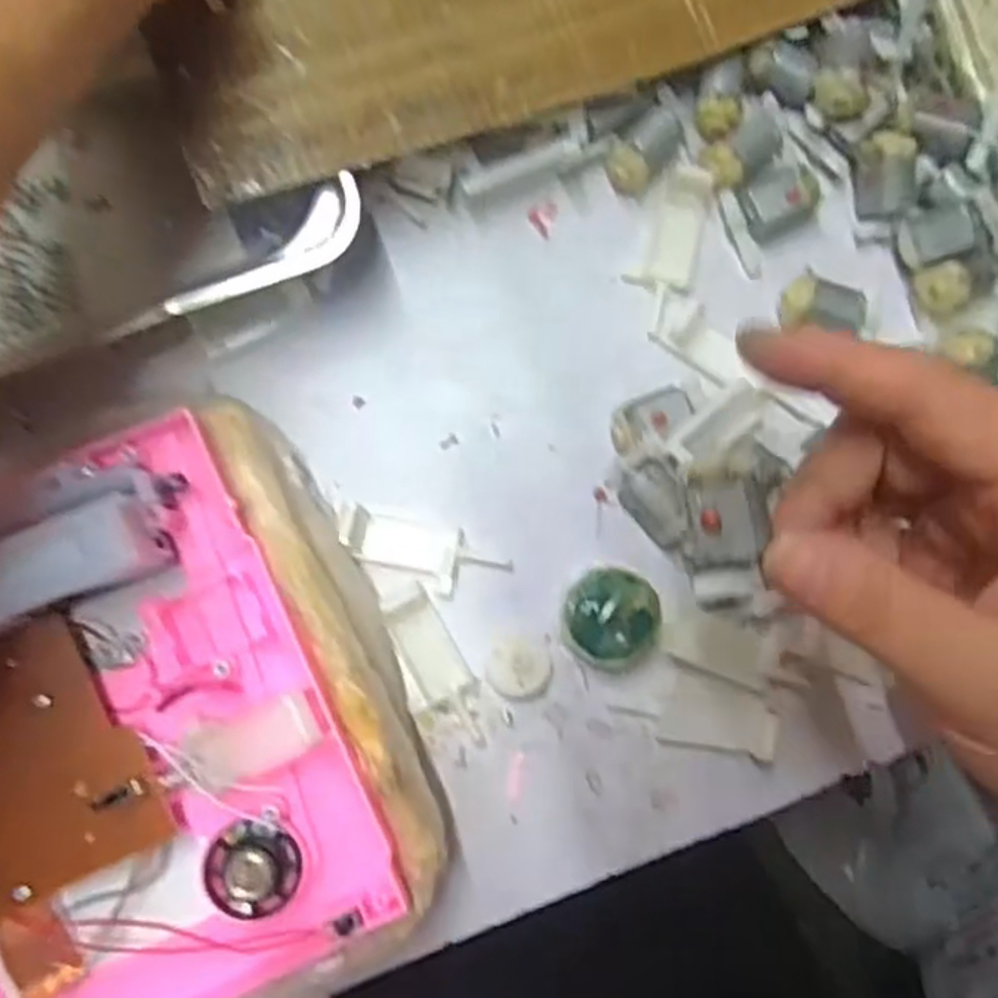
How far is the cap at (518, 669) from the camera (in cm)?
30.2
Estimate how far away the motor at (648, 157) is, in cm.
31.3
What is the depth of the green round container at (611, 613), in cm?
30.1
